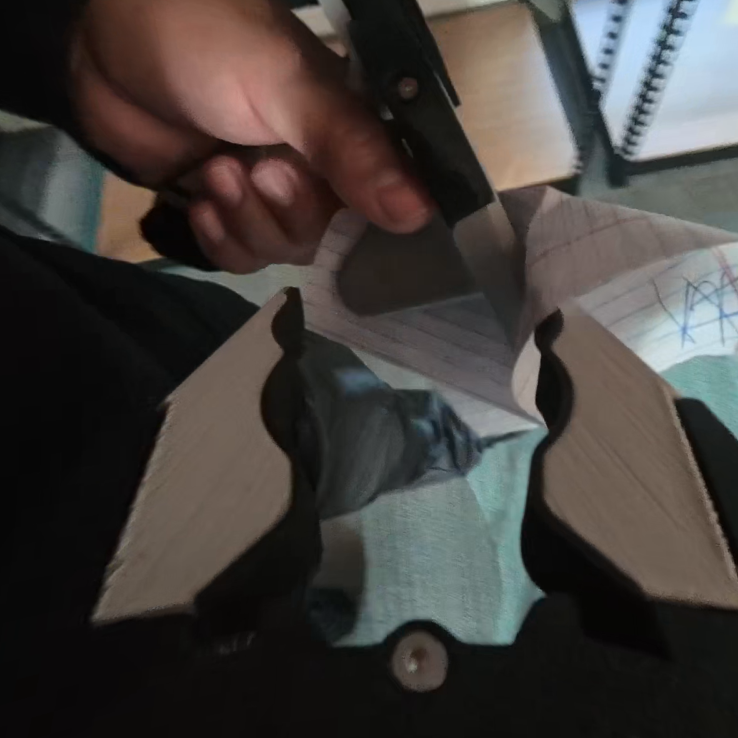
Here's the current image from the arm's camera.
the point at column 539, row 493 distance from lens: 0.07 metres.
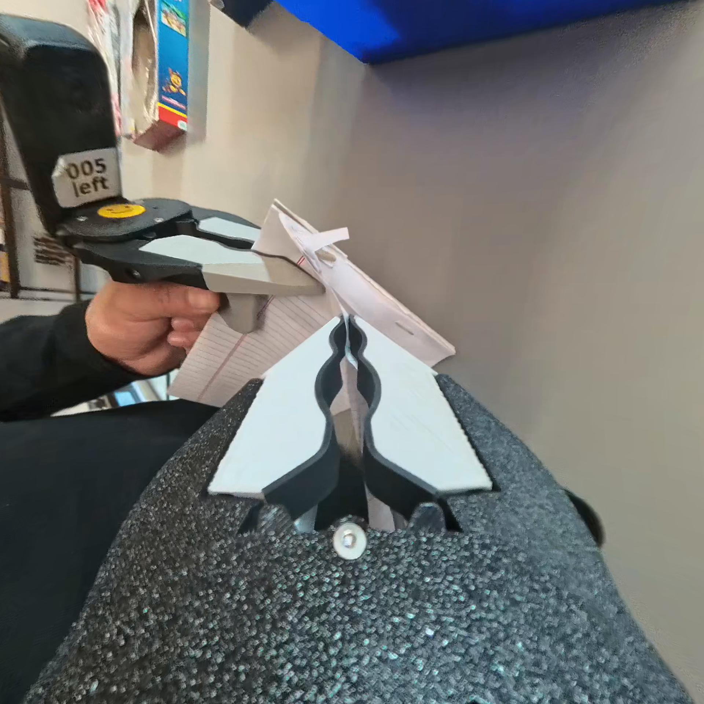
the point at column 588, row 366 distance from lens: 0.14 metres.
